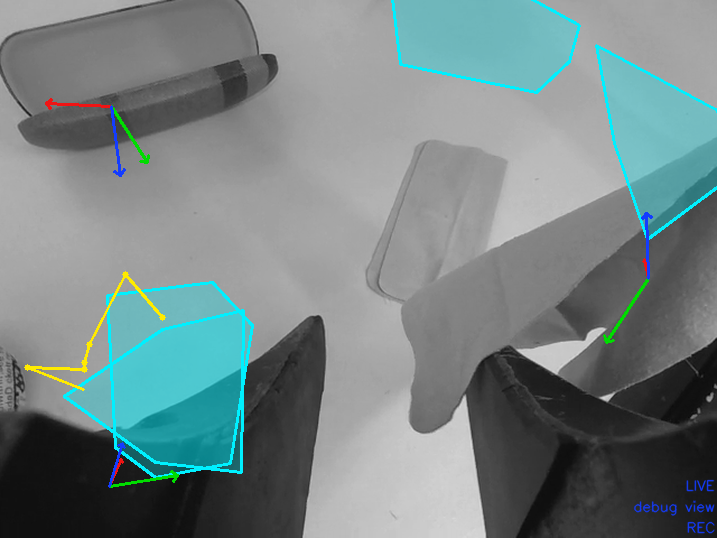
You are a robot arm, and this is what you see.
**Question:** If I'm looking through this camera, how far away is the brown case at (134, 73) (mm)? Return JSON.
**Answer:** {"value_mm": 321}

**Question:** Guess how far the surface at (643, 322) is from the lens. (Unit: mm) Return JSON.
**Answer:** {"value_mm": 99}

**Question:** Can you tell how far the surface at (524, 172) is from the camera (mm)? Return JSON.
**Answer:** {"value_mm": 354}

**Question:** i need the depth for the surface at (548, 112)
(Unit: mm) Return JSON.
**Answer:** {"value_mm": 384}

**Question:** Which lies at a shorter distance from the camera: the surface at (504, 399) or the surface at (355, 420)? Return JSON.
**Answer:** {"value": "surface at (504, 399)"}

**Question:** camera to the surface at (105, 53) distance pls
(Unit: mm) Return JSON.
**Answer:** {"value_mm": 319}

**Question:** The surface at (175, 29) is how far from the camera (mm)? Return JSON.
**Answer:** {"value_mm": 331}

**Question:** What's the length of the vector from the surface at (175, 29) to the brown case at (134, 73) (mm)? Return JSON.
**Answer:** {"value_mm": 41}

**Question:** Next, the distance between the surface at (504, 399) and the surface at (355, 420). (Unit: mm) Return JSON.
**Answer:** {"value_mm": 191}

